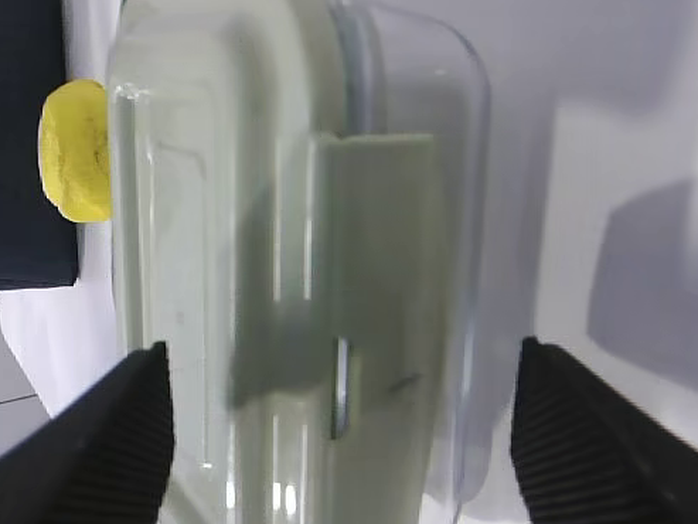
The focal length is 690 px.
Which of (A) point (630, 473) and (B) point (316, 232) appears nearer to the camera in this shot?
(A) point (630, 473)

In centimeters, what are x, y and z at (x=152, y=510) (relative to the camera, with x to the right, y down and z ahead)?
(-3.1, 3.9, 11.0)

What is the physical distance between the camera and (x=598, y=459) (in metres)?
0.088

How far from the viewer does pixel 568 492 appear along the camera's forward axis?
9.8 centimetres

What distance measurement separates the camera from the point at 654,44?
0.383ft

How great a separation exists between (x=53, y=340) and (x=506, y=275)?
0.529 metres

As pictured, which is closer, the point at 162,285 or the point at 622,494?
the point at 622,494

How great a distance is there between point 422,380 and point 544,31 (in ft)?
0.232

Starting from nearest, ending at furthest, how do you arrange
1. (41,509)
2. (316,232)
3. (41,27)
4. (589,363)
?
(41,509) → (316,232) → (589,363) → (41,27)

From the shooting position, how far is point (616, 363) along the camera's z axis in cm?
13.1

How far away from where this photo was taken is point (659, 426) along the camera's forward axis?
90 mm

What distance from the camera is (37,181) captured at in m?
0.443

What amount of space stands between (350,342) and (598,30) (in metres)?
0.071

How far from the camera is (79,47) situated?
1.364 feet

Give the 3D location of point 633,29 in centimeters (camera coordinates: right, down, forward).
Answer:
(4.9, -4.0, 11.9)

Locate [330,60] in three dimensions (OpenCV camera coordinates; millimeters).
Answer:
(-3, -31, 106)

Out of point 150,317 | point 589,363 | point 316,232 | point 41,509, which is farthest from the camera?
point 150,317

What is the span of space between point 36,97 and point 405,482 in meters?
0.394

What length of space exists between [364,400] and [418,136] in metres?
0.045

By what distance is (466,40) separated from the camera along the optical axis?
5.92 inches

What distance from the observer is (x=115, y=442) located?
3.71 inches

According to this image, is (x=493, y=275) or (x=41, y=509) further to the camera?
(x=493, y=275)

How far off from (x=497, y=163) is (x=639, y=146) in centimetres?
3.3
